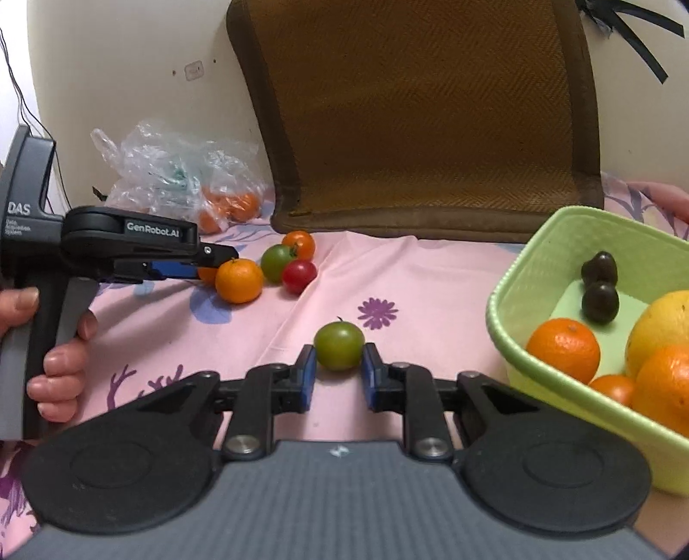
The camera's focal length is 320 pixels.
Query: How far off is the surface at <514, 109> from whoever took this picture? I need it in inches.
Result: Roughly 9.9 inches.
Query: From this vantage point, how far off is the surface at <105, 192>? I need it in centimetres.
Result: Its depth is about 53.5 centimetres.
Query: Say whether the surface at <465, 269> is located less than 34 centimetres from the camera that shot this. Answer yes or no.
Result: Yes
